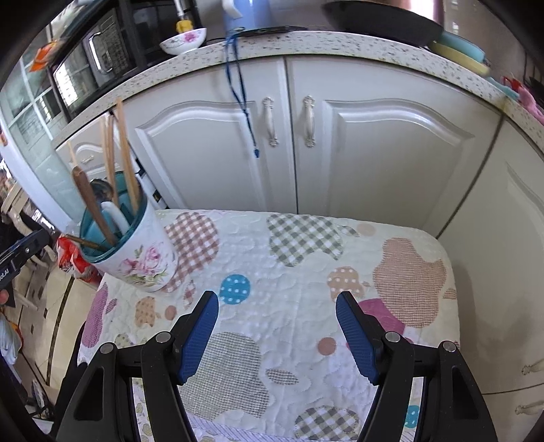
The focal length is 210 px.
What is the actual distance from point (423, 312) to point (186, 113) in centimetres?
54.1

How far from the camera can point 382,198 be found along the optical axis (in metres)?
0.452

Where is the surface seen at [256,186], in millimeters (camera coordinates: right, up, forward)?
(-44, 138, 509)

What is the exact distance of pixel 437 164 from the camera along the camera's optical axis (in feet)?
1.064

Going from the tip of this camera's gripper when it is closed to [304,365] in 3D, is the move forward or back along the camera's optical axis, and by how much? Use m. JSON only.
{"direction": "forward", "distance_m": 0.070}

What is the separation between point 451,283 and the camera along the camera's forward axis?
0.713 feet

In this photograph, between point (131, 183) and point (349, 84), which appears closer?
point (131, 183)

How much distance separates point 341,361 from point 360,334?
0.501 feet

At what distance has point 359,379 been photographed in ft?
0.591

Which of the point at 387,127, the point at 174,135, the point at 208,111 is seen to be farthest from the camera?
the point at 174,135

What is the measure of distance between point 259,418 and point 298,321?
0.413ft

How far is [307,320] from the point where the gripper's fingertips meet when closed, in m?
0.120

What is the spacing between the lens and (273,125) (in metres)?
0.354

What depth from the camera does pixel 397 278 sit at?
239 mm

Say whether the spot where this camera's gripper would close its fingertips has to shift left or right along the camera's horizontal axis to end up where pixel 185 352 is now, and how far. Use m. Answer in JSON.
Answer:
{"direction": "left", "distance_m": 0.036}

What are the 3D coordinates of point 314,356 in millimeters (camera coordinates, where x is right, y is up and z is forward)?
(45, -128, 204)

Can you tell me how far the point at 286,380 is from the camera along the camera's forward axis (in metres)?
0.192

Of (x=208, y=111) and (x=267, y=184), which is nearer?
(x=208, y=111)

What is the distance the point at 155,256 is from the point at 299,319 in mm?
193

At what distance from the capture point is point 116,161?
18.17 inches

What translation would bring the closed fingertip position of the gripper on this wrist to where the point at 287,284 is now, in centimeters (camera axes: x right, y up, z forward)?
(1.5, -1.7, 12.9)

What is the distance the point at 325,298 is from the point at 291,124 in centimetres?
31.3

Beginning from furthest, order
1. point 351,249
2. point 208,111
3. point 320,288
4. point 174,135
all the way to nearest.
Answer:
point 174,135 > point 208,111 > point 351,249 > point 320,288

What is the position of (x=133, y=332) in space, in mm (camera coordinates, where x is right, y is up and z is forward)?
(-206, -133, 235)

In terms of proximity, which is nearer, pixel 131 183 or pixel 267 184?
pixel 131 183

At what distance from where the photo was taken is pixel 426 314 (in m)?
0.205

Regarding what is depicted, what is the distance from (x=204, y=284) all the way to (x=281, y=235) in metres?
0.127
